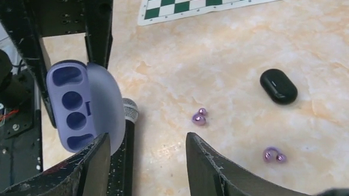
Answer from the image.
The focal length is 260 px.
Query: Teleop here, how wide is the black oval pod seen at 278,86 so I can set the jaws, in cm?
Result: Approximately 4 cm.
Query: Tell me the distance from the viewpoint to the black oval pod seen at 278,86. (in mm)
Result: Approximately 388 mm.
